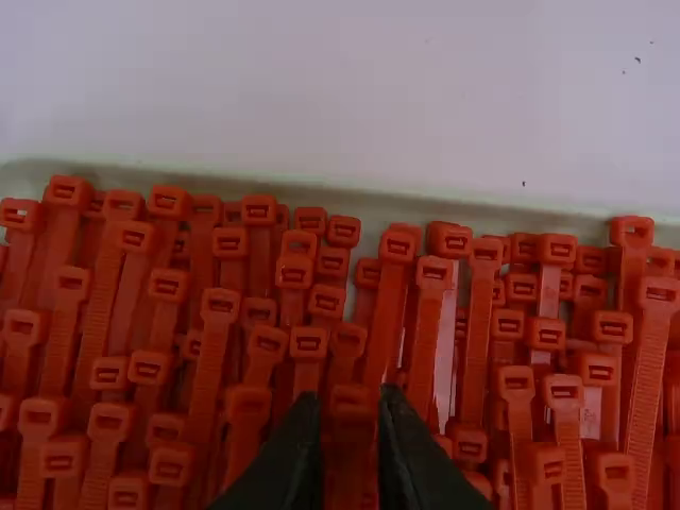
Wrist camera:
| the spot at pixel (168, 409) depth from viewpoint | 10.3 centimeters. |
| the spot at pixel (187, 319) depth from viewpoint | 10.8 centimeters. |
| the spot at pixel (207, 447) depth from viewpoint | 9.8 centimeters. |
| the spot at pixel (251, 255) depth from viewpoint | 11.1 centimeters. |
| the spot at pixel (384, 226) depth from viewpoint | 11.7 centimeters. |
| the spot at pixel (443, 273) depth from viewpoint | 11.0 centimeters. |
